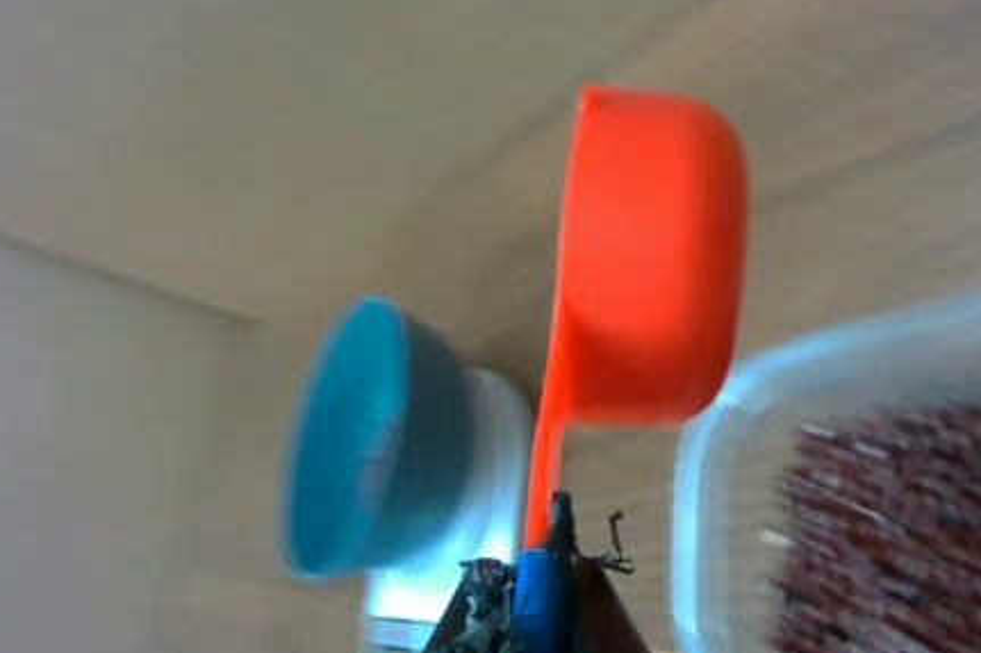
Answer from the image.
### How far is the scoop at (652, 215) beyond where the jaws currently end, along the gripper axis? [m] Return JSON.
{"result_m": 0.039}

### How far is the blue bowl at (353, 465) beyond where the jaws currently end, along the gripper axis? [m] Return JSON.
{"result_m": 0.353}

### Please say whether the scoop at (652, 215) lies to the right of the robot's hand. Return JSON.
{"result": true}

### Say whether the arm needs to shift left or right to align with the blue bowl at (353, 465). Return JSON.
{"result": "left"}

